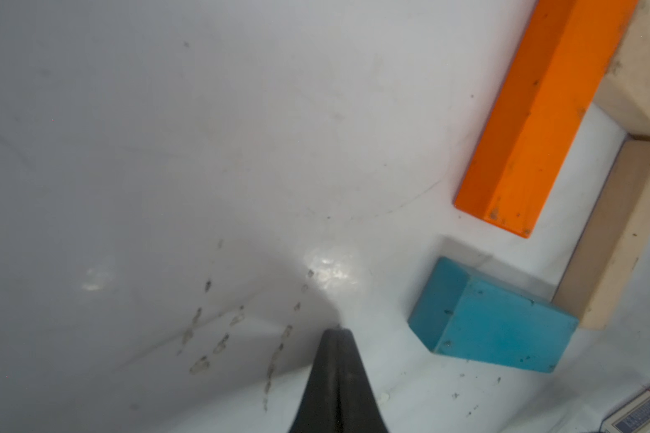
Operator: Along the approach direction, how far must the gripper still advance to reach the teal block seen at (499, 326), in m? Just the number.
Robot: 0.011
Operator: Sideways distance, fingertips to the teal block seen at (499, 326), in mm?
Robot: 62 to the right
